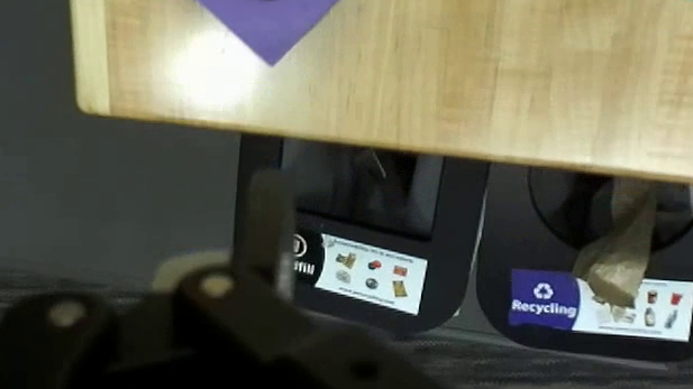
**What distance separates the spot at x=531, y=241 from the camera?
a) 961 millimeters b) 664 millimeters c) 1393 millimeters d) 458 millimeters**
a

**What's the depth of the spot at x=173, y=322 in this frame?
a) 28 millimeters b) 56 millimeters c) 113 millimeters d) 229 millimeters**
c

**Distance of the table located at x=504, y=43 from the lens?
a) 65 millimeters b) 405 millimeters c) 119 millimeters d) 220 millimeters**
b

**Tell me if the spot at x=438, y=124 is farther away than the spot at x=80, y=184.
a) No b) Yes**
a

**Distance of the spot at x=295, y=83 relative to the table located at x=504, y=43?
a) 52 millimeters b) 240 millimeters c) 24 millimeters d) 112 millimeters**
d

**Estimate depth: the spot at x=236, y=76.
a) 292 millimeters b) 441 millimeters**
b

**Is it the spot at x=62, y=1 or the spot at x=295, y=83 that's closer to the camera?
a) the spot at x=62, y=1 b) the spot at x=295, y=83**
b

